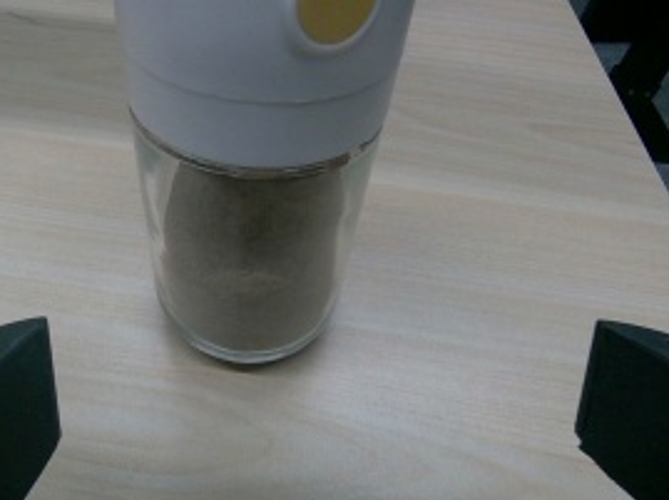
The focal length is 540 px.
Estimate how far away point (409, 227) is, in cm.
21.8
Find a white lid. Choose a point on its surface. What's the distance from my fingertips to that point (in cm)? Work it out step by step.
Where the fingertips would meet: at (307, 339), depth ≈ 11.2 cm
White lid: at (259, 75), depth ≈ 9.2 cm
Ahead = object depth - fingertip depth = 9.2 - 11.2 = -2.0 cm
Right of the fingertips ≈ -1.0 cm
Down from the fingertips ≈ -4.6 cm
Straight-line distance = √(ahead² + right² + down²) = √((-2.0)² + (-1.0)² + (-4.6)²) = 5.1 cm
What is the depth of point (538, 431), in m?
0.163
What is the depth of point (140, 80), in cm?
10.5
